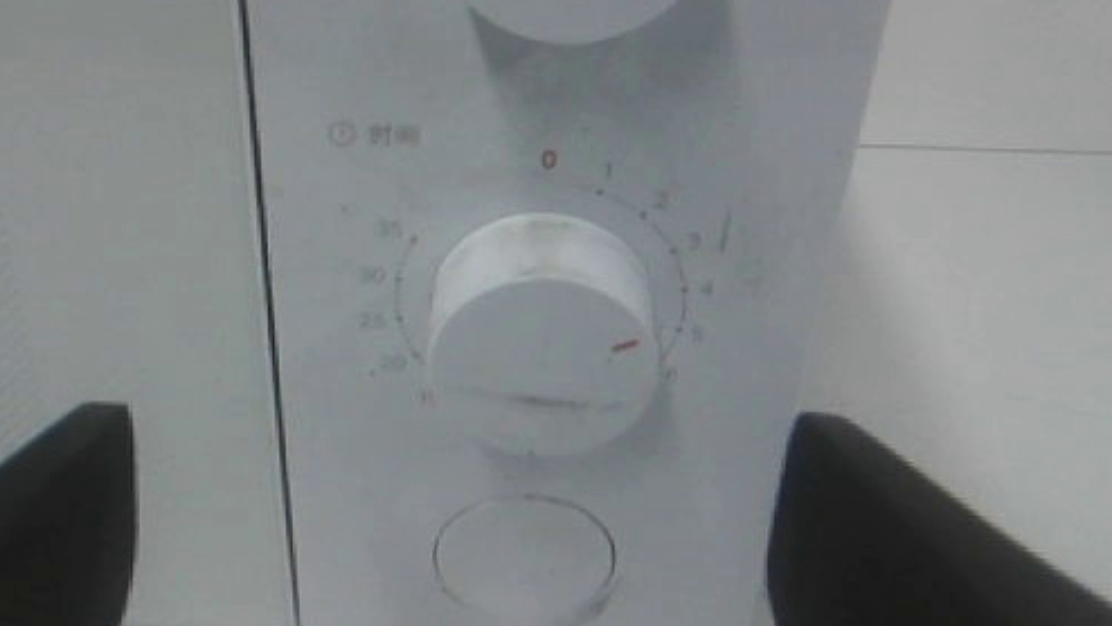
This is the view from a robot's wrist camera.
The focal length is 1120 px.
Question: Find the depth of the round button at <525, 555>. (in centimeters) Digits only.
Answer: 21.9

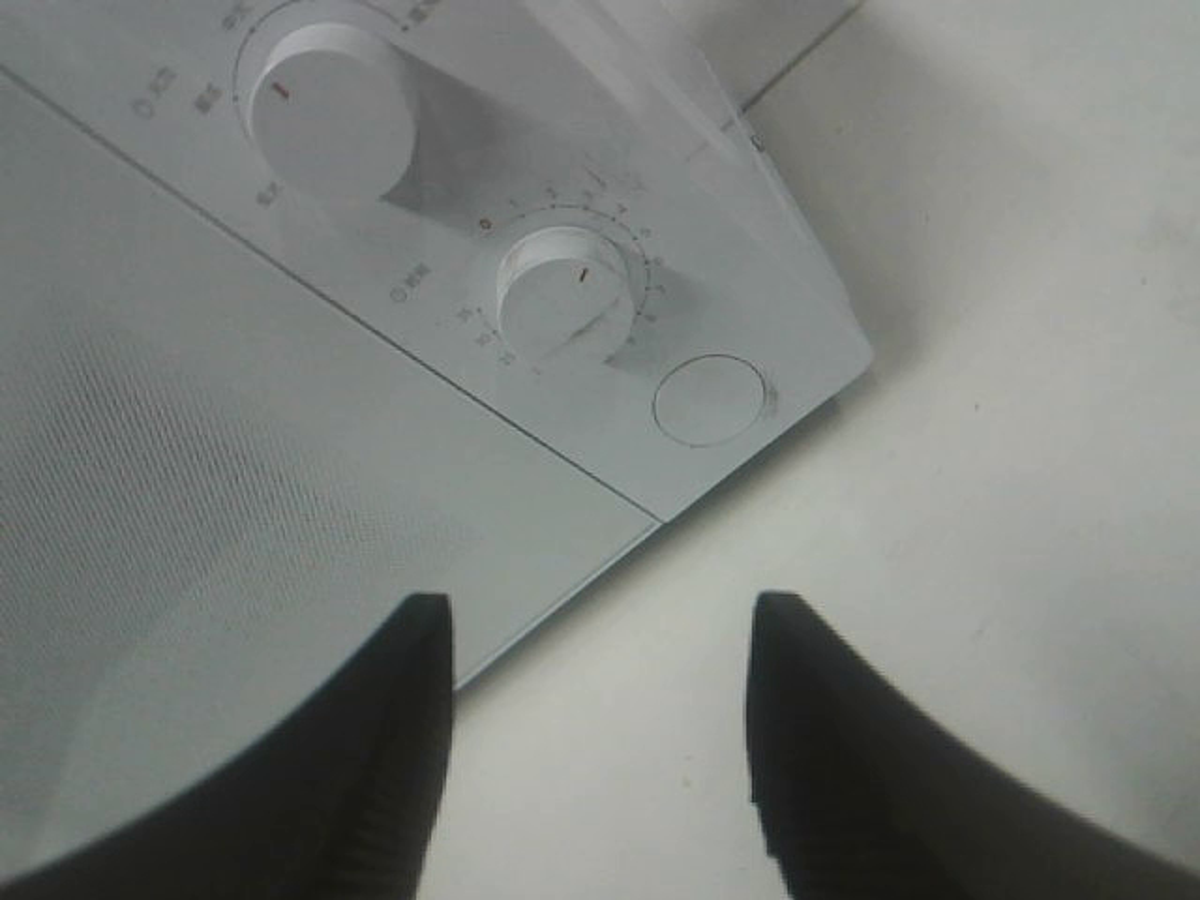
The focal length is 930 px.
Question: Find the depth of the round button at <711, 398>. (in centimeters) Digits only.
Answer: 28.8

